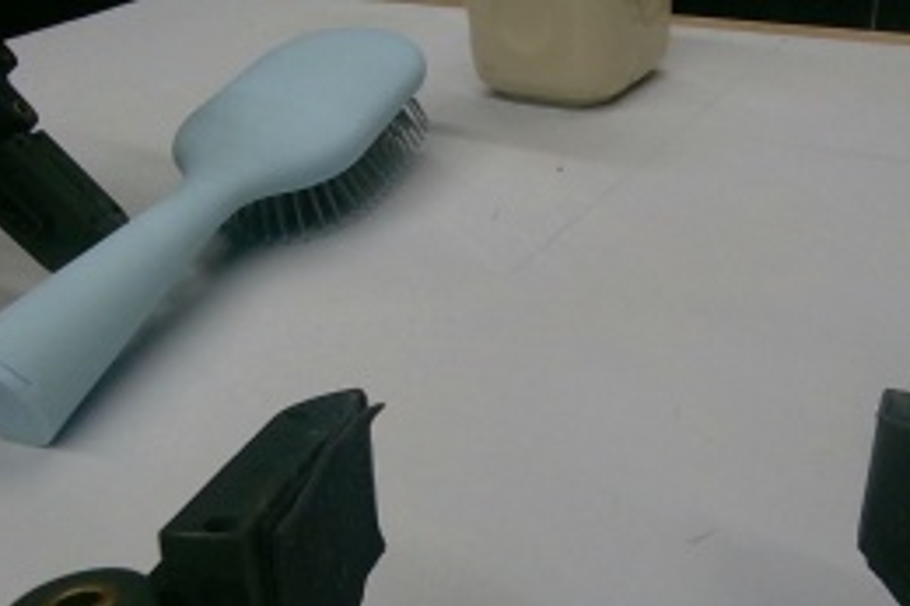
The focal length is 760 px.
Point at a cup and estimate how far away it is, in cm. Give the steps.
Location: (572, 47)
Edge pixels: (474, 54), (663, 54)
Span in the image = 663 − 474 = 189 px
Actual span ≈ 9.0 cm
Distance from the camera = focal length × actual span / span in the image = 760 × 9.0 / 189 = 36.2 cm
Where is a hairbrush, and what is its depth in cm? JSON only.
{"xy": [253, 145], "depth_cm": 24.8}
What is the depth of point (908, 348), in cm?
20.3
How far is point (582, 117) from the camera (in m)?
0.345
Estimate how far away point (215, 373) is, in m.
0.215
